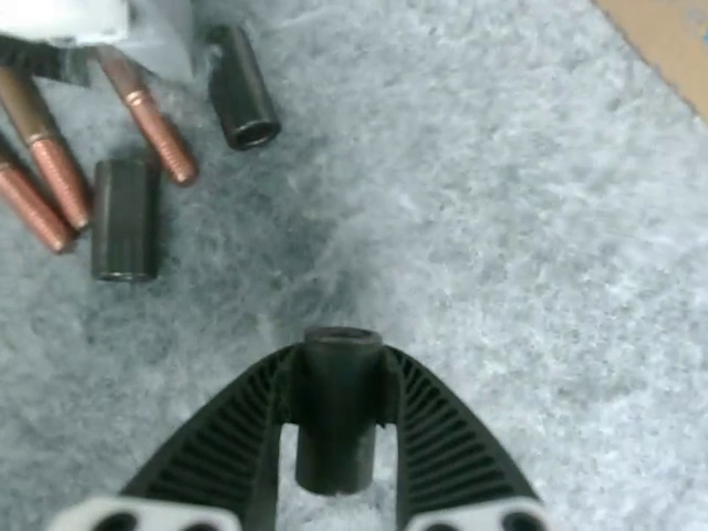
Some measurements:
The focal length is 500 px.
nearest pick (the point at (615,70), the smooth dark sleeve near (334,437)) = the smooth dark sleeve near (334,437)
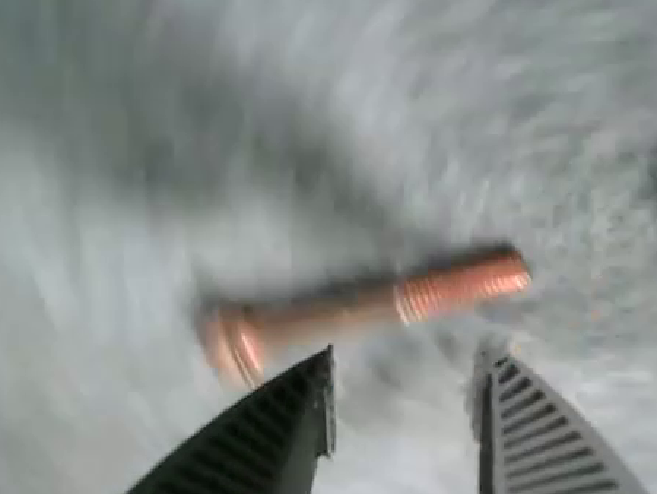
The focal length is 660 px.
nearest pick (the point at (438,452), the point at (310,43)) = the point at (310,43)
